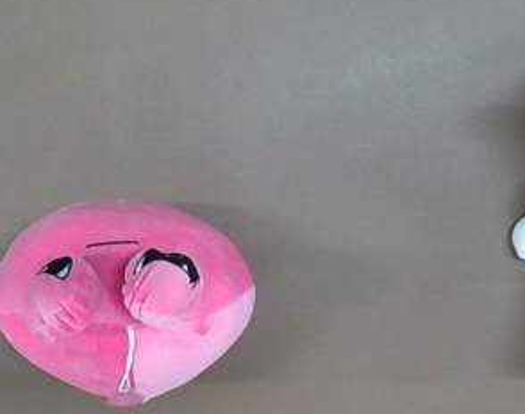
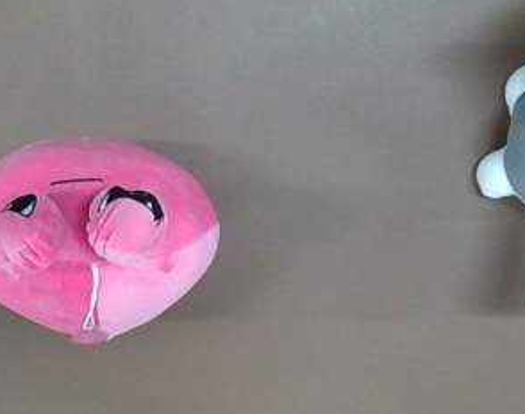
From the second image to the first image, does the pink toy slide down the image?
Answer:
yes
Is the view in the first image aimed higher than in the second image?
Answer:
yes
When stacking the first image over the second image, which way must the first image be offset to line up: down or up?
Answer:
up
